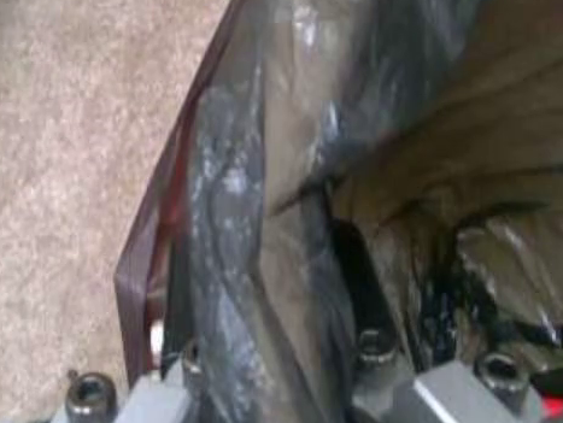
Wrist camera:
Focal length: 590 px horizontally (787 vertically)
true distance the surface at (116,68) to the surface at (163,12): 76 mm.
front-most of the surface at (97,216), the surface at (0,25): The surface at (97,216).
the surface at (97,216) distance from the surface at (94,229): 11 mm.
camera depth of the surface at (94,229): 562 mm.
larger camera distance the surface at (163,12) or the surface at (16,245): The surface at (163,12).
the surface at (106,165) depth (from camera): 588 mm.
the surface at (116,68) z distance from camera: 637 mm.
